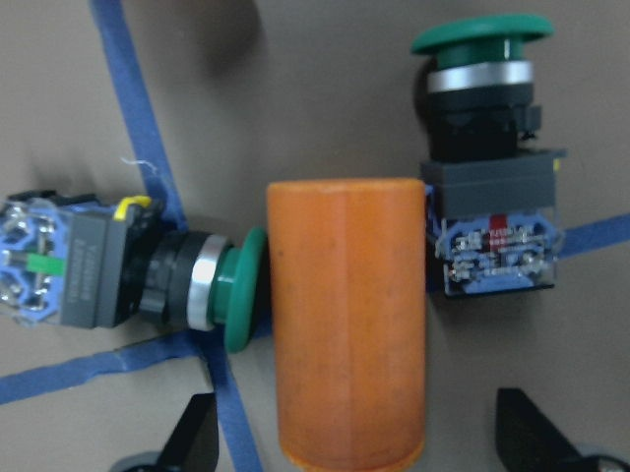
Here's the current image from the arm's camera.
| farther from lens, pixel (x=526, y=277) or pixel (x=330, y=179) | pixel (x=330, y=179) |
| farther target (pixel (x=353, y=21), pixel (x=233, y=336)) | pixel (x=353, y=21) |
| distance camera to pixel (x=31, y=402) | 17 cm |
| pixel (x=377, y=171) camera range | 16 cm |
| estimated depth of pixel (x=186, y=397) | 17 cm |
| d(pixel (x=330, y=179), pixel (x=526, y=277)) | 7 cm |
